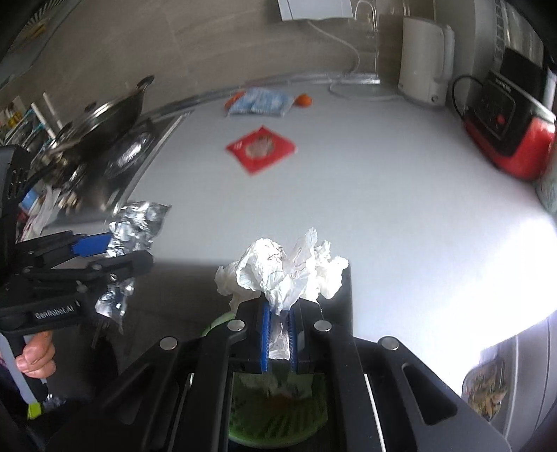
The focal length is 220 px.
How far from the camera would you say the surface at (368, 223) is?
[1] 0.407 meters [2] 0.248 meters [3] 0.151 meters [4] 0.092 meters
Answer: 2
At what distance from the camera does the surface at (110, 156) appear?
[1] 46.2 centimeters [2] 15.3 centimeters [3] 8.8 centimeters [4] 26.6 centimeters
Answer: 1
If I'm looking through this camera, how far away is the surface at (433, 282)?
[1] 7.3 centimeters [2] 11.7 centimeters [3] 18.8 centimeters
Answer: 3
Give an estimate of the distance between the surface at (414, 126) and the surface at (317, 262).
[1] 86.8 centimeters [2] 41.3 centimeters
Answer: 2
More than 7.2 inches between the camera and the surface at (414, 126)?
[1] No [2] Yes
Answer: 2
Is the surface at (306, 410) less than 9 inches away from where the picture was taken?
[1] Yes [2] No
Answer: 2
